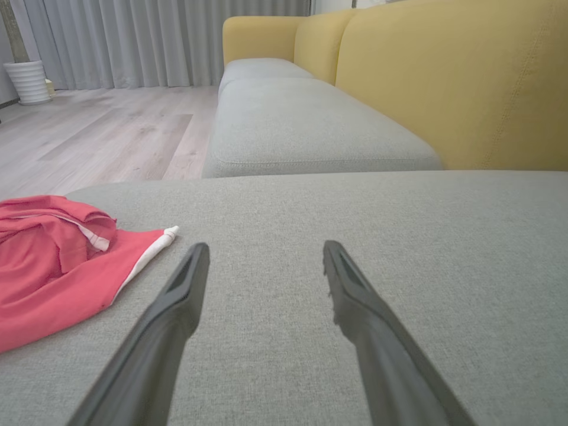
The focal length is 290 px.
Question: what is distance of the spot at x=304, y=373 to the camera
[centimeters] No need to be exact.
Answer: ~20 cm

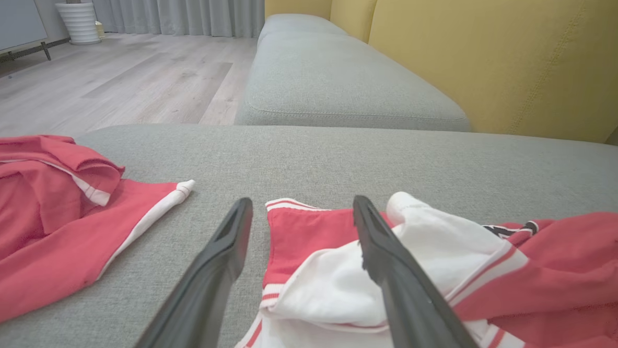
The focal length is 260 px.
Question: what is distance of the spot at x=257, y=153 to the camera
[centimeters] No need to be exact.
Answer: ~31 cm

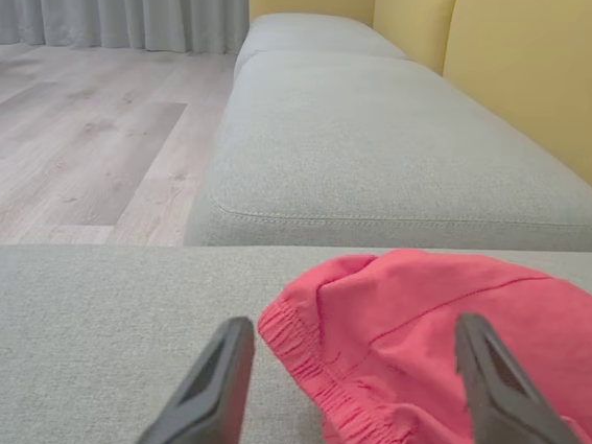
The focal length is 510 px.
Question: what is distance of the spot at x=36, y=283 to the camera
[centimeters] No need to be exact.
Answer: ~38 cm

